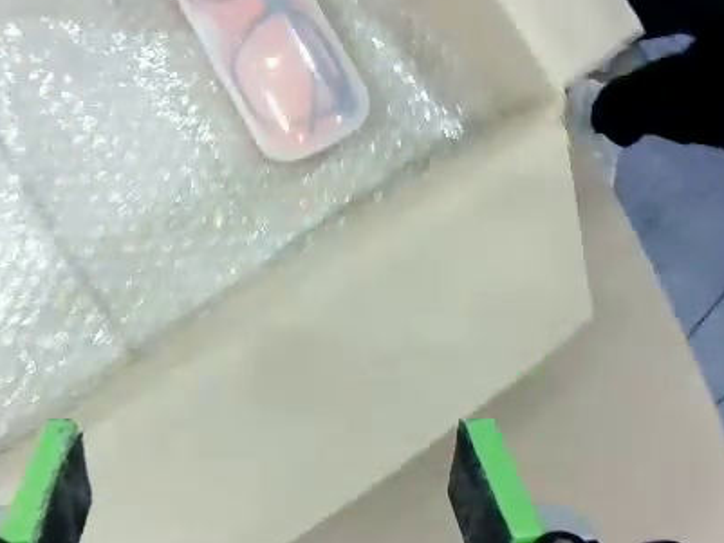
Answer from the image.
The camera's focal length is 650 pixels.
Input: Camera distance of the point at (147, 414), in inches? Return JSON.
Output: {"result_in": 9.3}
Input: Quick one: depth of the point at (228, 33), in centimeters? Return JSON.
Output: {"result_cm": 30.4}
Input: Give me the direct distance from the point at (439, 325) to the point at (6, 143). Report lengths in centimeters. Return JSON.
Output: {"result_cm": 23.4}
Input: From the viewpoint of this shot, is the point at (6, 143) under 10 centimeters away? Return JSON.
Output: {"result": false}
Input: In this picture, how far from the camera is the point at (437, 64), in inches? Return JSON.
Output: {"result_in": 12.5}
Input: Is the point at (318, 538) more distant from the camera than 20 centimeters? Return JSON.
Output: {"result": true}
